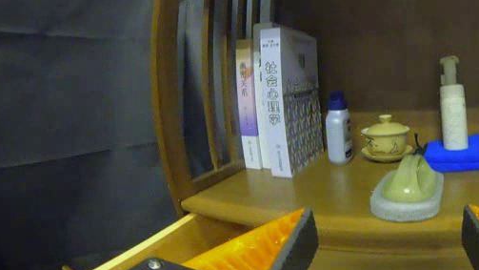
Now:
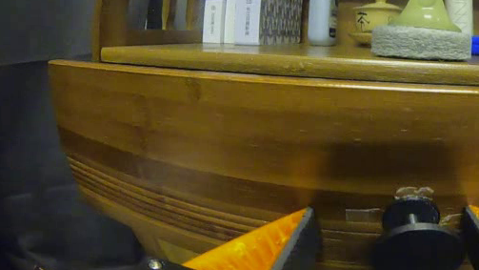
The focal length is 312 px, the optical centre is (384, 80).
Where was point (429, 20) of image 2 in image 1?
[407, 194]
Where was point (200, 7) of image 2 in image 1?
[238, 141]
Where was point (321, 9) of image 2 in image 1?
[336, 137]
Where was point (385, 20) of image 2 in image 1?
[390, 142]
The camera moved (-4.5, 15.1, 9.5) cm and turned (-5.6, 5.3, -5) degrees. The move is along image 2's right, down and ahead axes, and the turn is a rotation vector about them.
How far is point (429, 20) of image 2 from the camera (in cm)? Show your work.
Same point in image 1: (407, 194)
Lens distortion: too large to triangulate
Depth ≈ 21.0 cm
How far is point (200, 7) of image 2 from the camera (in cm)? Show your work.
Same point in image 1: (238, 141)
Lens distortion: too large to triangulate
Depth ≈ 33.7 cm
